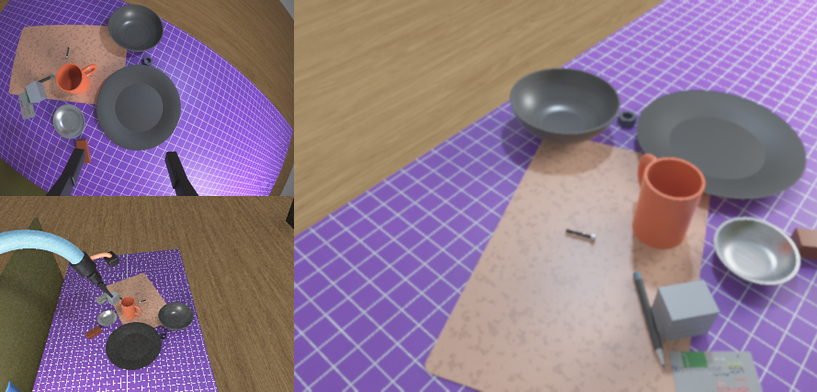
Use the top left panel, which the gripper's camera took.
Q: The block at column 84, row 146 is how far from the camera? Use a full sentence.
A: Looking through the camera, the block at column 84, row 146 is about 377 millimetres away.
Q: The nut is how far from the camera? Use a full sentence.
A: Looking through the camera, the nut is about 431 millimetres away.
Q: The bolt is how far from the camera? Use a full sentence.
A: Looking through the camera, the bolt is about 411 millimetres away.
